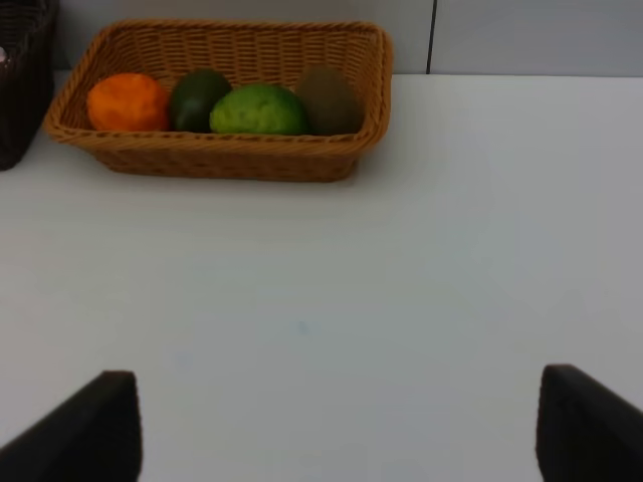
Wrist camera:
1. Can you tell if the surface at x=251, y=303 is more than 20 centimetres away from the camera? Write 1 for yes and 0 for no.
1
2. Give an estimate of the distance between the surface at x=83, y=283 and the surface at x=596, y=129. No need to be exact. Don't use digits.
forty-nine centimetres
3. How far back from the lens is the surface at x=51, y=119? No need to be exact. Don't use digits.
fifty-two centimetres
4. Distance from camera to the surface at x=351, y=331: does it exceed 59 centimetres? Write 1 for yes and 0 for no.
0
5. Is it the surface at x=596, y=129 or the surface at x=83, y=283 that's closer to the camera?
the surface at x=83, y=283
